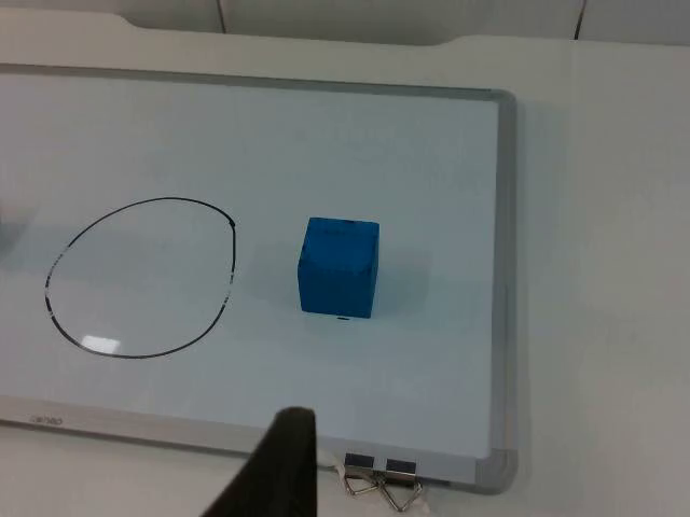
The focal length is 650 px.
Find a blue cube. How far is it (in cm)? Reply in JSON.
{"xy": [339, 259], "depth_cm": 44.0}
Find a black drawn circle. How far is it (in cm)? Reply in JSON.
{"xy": [170, 198], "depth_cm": 56.1}
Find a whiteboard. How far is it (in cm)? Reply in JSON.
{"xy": [176, 282], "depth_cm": 50.0}
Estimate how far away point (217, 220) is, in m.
0.54
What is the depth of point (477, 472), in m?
0.40
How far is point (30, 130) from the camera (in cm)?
63.3
